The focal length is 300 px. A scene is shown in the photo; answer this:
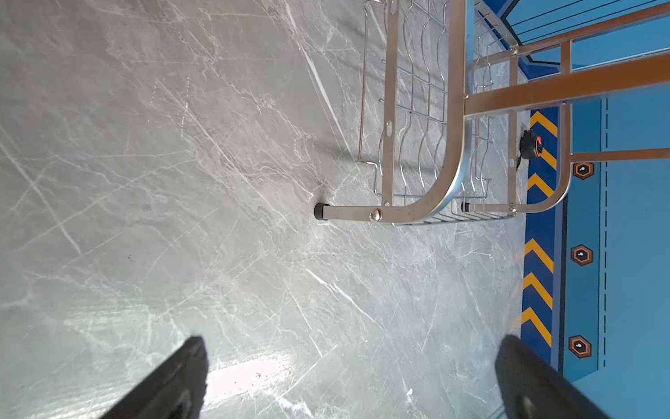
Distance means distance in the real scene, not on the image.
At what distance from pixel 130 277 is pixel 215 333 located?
73mm

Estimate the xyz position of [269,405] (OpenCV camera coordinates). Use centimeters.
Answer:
(-5.6, 15.7, 27.9)

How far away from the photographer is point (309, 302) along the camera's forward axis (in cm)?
30.0

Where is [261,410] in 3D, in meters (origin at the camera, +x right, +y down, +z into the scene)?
(-0.061, 0.158, 0.275)

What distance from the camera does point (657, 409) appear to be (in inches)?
23.59

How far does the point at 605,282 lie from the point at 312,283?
2.443 ft

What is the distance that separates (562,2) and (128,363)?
2.548ft

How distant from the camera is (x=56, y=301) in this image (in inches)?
7.26

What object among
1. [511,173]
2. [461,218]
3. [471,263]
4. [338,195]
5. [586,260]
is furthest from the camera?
[586,260]

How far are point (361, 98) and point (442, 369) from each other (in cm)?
40.1

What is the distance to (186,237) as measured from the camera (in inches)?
8.85

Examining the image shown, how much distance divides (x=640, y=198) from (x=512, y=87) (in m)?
0.752

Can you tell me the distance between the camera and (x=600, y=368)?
66.5cm

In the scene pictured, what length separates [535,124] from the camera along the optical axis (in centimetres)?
79.1

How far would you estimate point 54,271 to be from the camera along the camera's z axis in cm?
18.3

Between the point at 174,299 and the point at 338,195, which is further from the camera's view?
the point at 338,195

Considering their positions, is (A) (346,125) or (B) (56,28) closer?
(B) (56,28)

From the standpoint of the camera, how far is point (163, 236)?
215mm

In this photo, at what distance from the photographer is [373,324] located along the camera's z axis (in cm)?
36.3

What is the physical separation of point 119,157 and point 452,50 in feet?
0.724

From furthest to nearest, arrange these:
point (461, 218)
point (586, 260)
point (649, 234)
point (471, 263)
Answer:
point (586, 260)
point (649, 234)
point (471, 263)
point (461, 218)

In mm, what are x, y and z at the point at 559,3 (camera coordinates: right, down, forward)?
(425, -364, 509)

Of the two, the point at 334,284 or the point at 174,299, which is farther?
the point at 334,284
